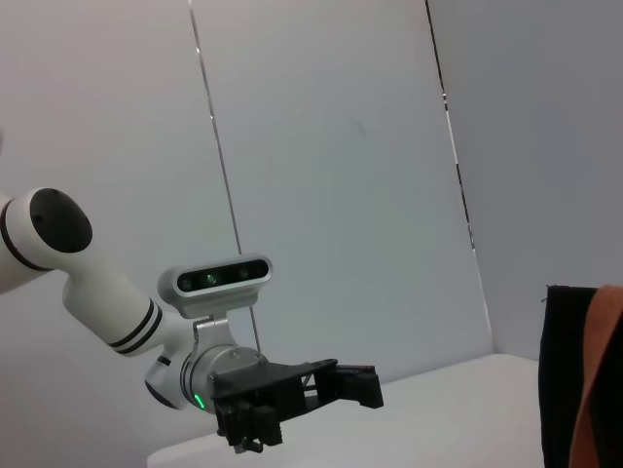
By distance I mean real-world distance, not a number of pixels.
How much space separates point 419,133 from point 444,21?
0.600 ft

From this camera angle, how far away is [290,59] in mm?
976

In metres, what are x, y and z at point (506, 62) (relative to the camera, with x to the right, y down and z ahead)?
(0.276, -0.253, 0.870)

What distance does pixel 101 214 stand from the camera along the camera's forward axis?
899 millimetres

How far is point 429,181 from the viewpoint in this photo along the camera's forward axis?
1.034m

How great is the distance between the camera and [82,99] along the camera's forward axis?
0.896 m

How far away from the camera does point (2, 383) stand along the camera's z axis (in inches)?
33.74

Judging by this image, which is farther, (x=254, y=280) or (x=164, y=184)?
(x=164, y=184)

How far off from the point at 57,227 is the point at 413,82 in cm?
68.3

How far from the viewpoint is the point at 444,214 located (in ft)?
3.415

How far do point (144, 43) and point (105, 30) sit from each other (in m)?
0.059

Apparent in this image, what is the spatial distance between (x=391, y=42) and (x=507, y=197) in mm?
328

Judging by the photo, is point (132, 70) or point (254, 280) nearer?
point (254, 280)

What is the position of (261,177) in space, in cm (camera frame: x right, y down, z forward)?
(-9.3, -9.4, 95.9)

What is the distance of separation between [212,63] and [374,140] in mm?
294

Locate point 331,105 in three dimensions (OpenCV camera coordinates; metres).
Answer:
(0.022, -0.218, 0.992)

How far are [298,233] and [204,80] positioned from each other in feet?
0.937

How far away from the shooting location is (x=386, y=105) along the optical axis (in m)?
1.014

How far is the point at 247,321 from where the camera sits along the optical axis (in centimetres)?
94.8

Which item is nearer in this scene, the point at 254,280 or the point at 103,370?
the point at 254,280

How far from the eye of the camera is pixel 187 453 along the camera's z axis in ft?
2.848
